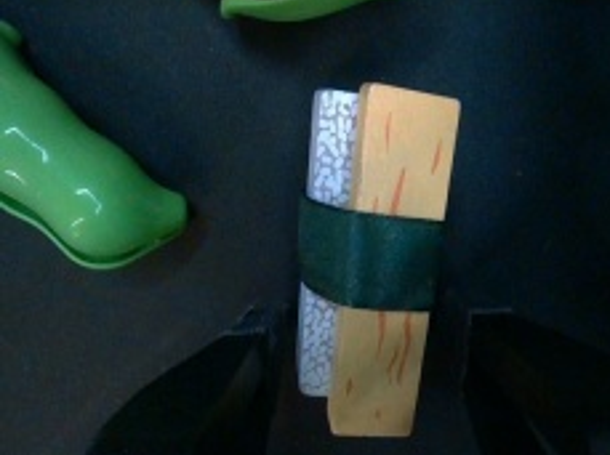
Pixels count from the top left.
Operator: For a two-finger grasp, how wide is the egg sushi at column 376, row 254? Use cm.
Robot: Roughly 4.1 centimeters.
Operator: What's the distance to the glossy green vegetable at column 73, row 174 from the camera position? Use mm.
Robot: Around 119 millimeters.
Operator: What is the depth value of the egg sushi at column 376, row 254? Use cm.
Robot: 11.7 centimeters or so.
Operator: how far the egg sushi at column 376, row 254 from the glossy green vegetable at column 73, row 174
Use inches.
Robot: Roughly 3.5 inches.
